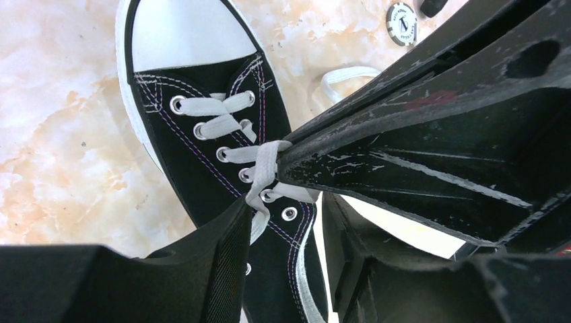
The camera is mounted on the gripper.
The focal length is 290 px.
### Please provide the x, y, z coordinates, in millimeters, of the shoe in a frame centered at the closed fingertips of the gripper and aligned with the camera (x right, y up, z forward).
(-44, 50, -3)

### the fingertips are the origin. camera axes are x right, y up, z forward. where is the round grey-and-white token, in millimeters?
(105, 157, 124)

